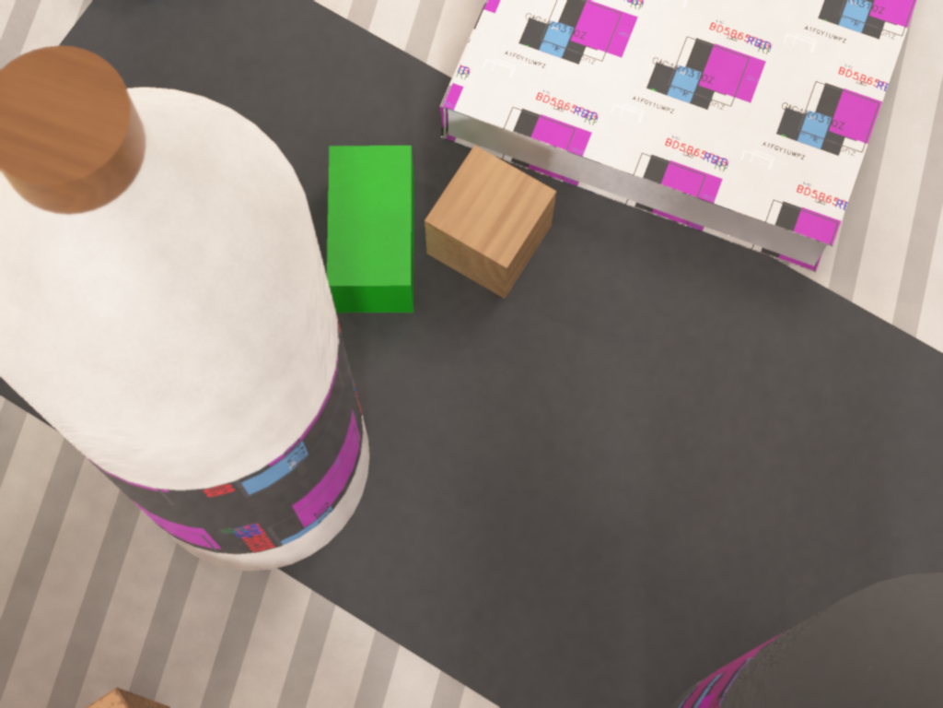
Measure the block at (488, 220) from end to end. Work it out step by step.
Physical size ≈ 4.8 cm
Edge pixels: (459, 271), (518, 170)
Size in pixels = sqrt((518 - 459)^2 + (271 - 170)^2) = 117 px
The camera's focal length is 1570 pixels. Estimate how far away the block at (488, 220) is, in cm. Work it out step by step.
Distance = focal length * physical size / size in pixels = 1570 * 4.8 / 117 = 64.4 cm
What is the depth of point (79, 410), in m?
0.371
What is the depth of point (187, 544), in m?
0.563
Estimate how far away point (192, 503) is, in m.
0.467
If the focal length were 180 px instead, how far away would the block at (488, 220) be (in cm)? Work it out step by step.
Distance = focal length * physical size / size in pixels = 180 * 4.8 / 117 = 7.4 cm
